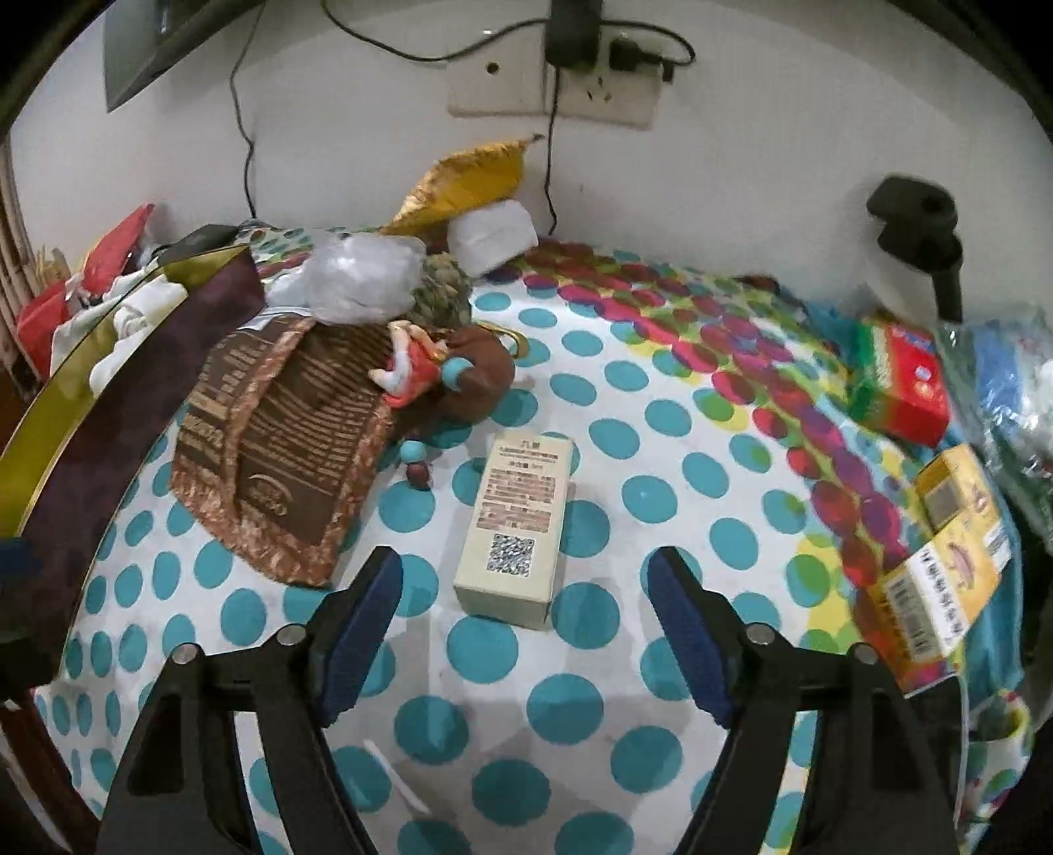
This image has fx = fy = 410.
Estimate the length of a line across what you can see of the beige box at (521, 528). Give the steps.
Real size ≈ 2.8 cm
Edges: (472, 518), (560, 536)
Size in the image = √((560 − 472)² + (536 − 518)²) = 90 px
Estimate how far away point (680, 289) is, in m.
0.279
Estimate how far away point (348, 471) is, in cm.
14.6
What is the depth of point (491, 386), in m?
0.169
